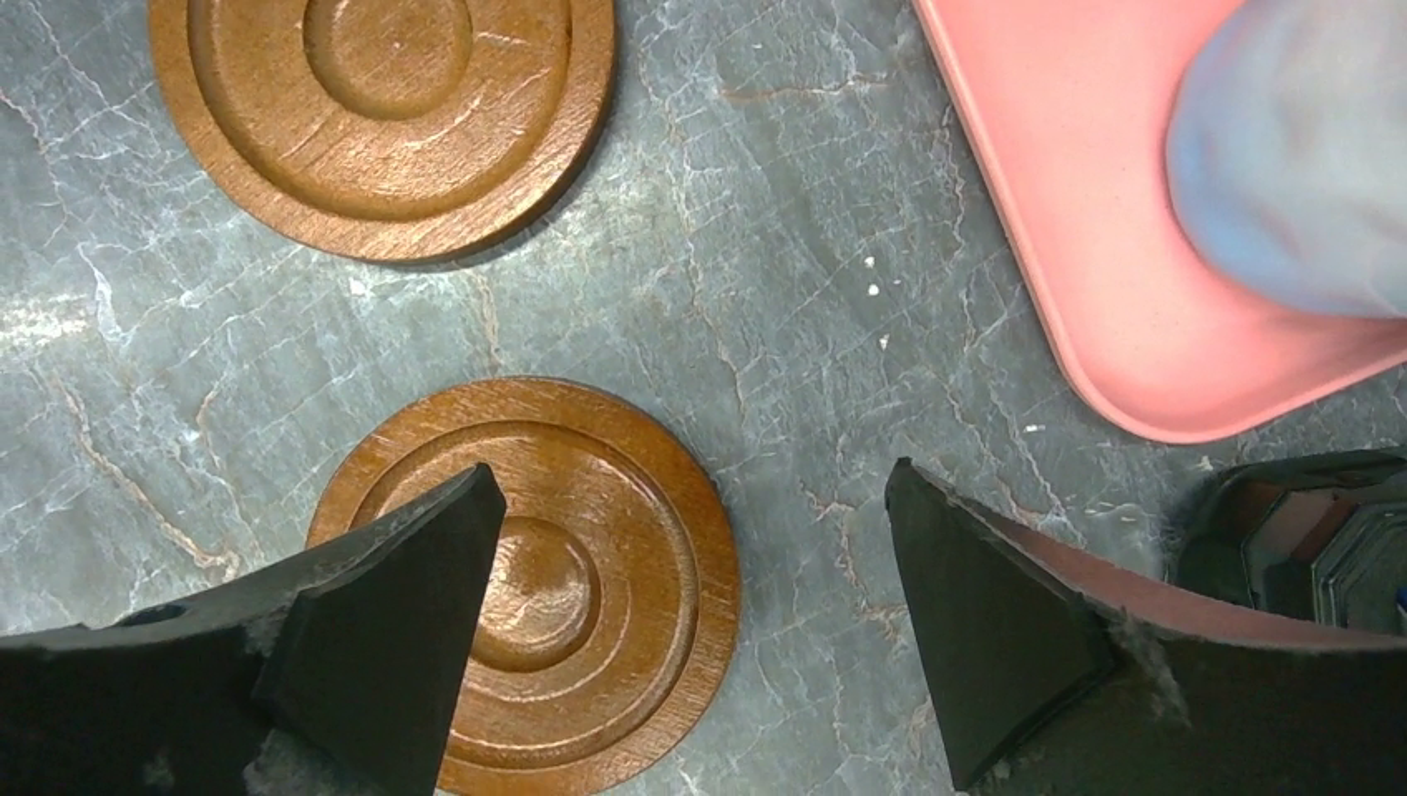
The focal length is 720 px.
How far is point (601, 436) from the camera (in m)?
0.176
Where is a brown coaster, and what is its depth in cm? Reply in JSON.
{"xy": [389, 120], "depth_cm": 17.3}
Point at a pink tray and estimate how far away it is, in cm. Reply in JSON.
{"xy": [1193, 360], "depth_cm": 18.4}
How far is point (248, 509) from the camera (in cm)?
18.7
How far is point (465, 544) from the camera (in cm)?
12.8
